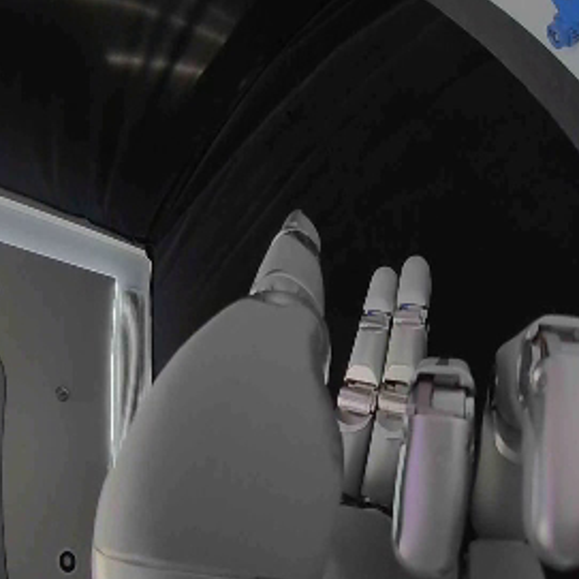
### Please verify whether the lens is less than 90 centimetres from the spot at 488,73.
yes

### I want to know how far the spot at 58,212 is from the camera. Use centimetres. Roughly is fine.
131 centimetres

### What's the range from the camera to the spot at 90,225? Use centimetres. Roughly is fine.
143 centimetres

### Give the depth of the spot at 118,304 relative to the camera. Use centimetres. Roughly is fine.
137 centimetres

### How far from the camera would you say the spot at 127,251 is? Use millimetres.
1492 millimetres

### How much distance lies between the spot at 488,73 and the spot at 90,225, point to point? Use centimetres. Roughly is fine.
180 centimetres

